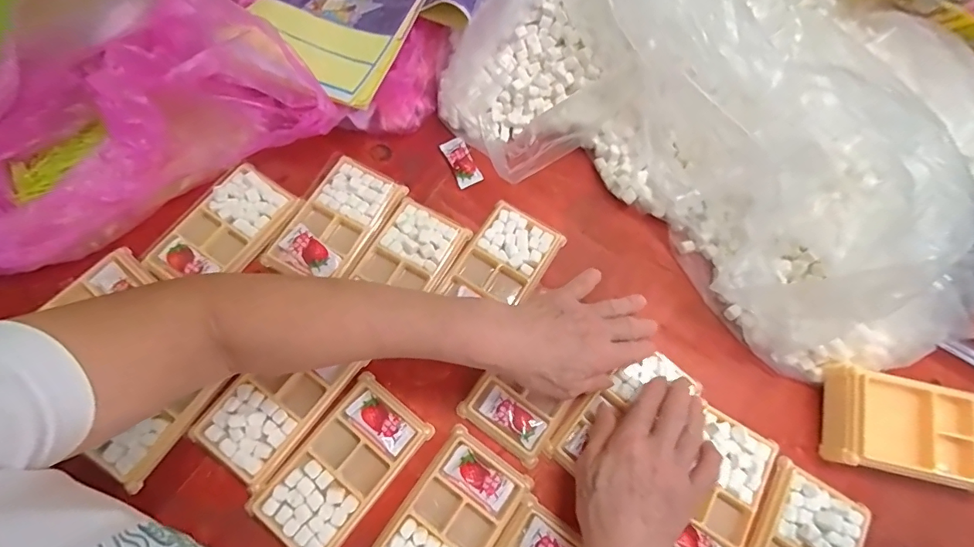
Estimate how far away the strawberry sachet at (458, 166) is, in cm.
48.9
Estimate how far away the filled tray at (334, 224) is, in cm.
45.3
